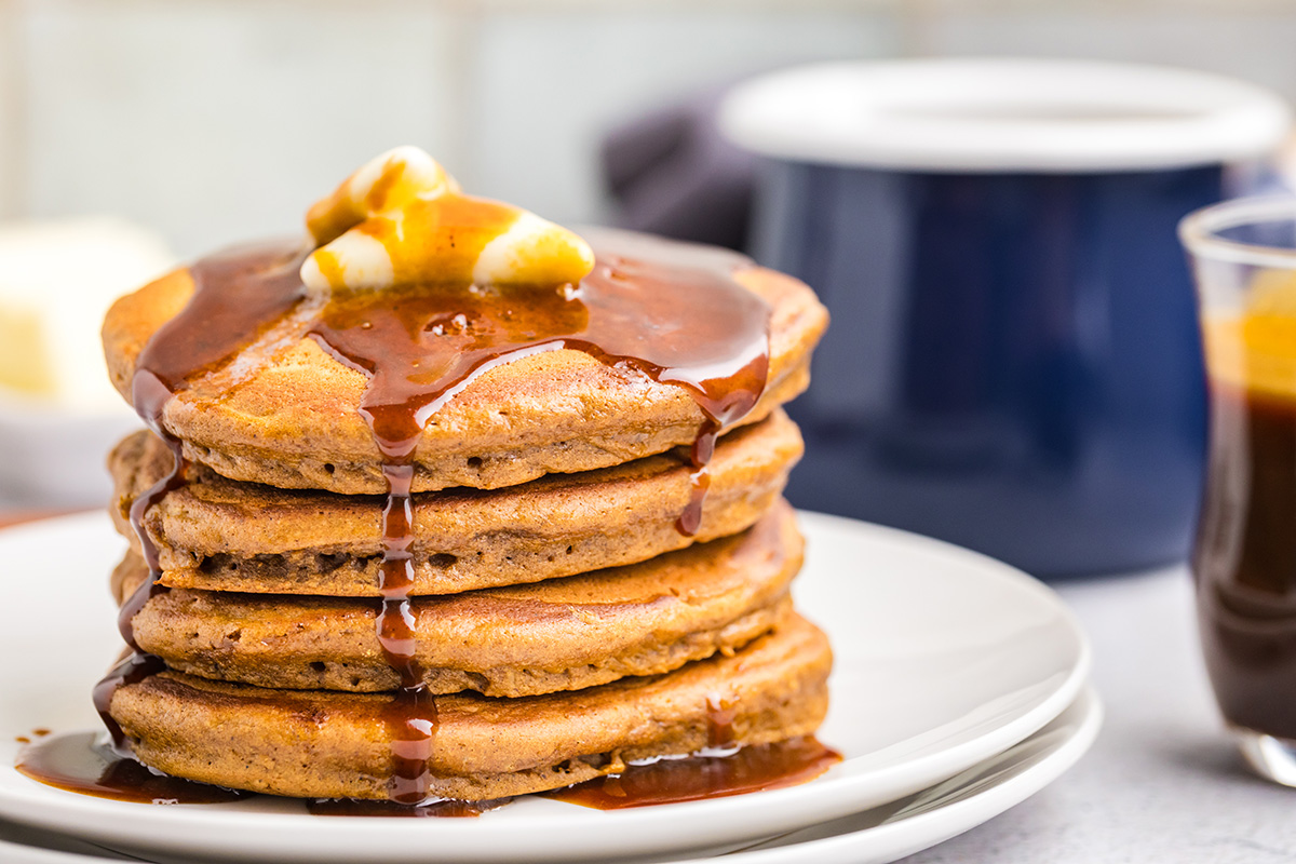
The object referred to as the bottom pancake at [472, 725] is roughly 105 mm long.
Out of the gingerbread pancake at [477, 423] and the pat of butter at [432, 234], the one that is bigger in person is the gingerbread pancake.
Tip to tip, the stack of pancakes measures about 103 mm.
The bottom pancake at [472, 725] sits 350 mm from the camera.
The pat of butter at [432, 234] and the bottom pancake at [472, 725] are 76 mm apart.
